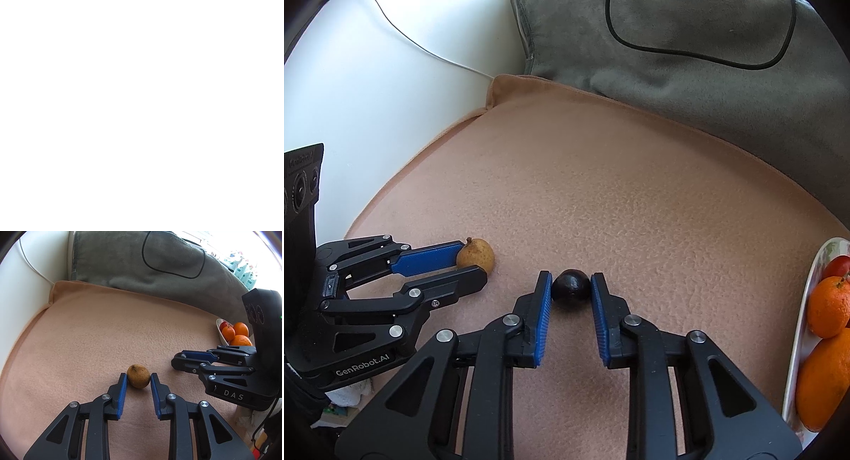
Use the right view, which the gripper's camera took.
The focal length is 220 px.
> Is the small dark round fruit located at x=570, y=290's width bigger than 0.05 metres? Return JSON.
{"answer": false}
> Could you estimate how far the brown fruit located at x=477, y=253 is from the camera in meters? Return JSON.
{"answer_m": 0.132}
